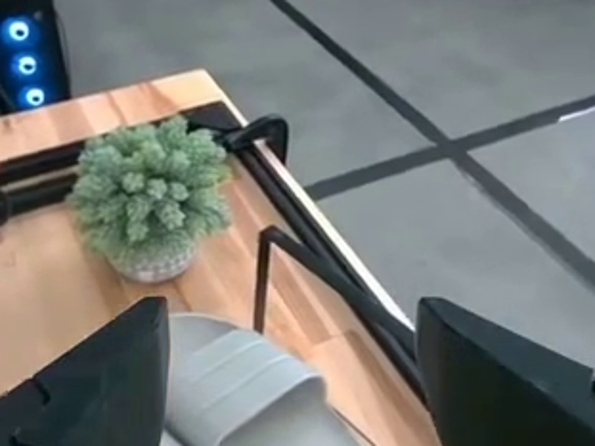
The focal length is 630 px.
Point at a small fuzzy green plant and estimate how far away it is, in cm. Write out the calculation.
Location: (150, 190)
Edge pixels: (76, 221), (228, 181)
Size in the image = √((228 - 76)² + (221 - 181)²) = 157 px
Actual size ≈ 13.8 cm
Depth = focal length · actual size / size in the image = 630 · 13.8 / 157 = 55.4 cm
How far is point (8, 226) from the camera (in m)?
0.658
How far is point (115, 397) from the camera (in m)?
0.070
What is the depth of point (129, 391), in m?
0.076
